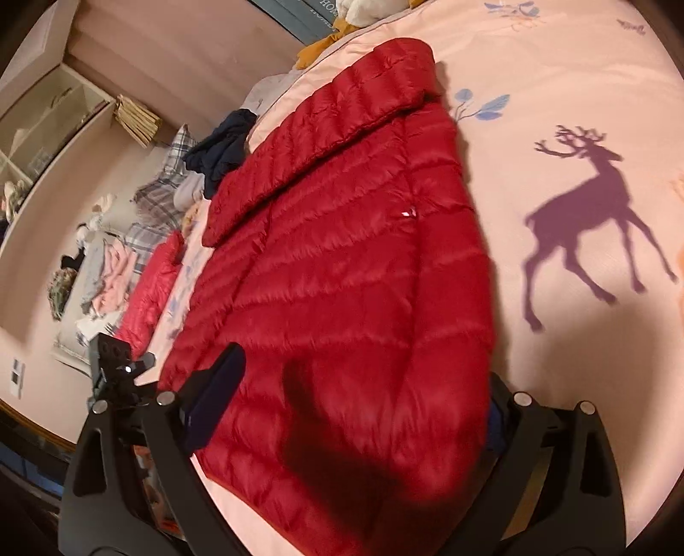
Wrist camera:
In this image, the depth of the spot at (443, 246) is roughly 0.120 m.
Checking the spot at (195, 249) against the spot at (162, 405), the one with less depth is the spot at (162, 405).
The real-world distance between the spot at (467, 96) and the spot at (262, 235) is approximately 0.255 m.
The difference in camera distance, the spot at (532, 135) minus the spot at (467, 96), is -0.065 m.
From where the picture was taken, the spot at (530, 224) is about 0.110 m away.
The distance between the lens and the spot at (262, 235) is 0.266 m.
